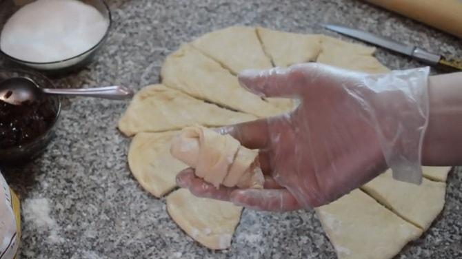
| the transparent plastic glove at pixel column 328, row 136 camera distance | 71.8 centimeters |
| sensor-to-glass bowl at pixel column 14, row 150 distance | 78.4 centimeters |
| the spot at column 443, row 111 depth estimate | 66.8 centimeters |
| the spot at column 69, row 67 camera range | 88.5 centimeters |
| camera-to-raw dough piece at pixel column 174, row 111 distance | 86.0 centimeters |
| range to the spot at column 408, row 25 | 96.4 centimeters |
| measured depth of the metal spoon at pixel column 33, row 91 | 81.4 centimeters |
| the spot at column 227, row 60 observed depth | 90.7 centimeters |
